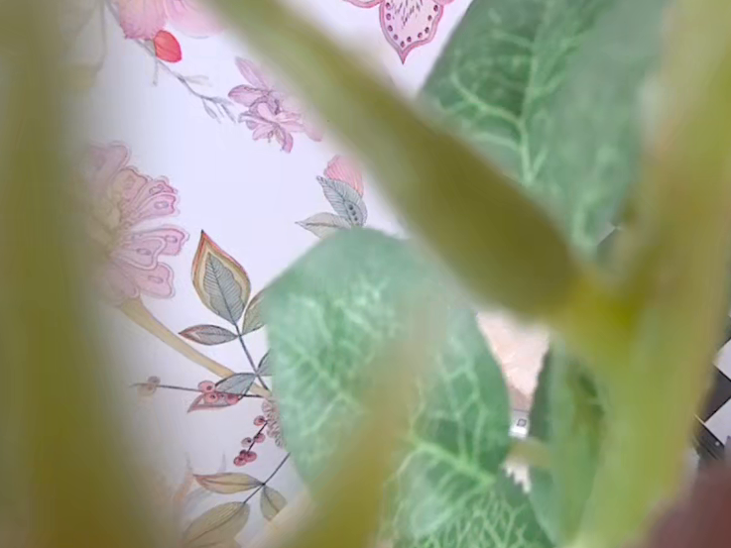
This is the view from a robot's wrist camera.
Can you tell how far the spot at pixel <217, 159> is from the camera?
0.63 meters

Which is nearer to us in this shot, the spot at pixel <194, 395> or the spot at pixel <188, 44>?
the spot at pixel <188, 44>

Measure the spot at pixel <217, 159> to the spot at pixel <226, 305>, straight line.
0.12 meters

Along the viewing direction, how far away is the spot at pixel <170, 459>?
0.71 meters

Is the separation between the spot at pixel <226, 305> and the camera under 1 meter?
yes

Range to the spot at pixel <169, 97>?
0.60 meters

What is the depth value of the spot at pixel <230, 383>?
0.70 meters

